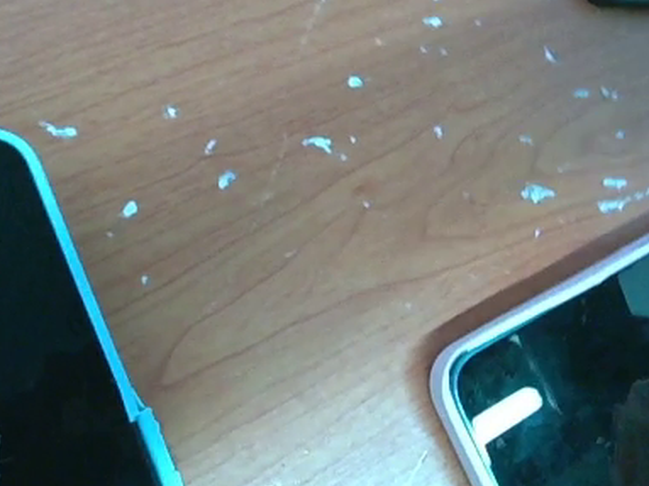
[INFO] viewer distance to the spot at pixel <617, 331>: 22.4 centimeters
[INFO] camera proximity the spot at pixel <363, 55> vs the spot at pixel <114, 217>: the spot at pixel <114, 217>
[INFO] nearest to cam (the spot at pixel <329, 55>|the spot at pixel <43, 373>): the spot at pixel <43, 373>
[INFO] the spot at pixel <314, 425> depth from viewpoint: 20.1 centimeters
[INFO] camera range to the spot at pixel <295, 346>: 20.3 centimeters
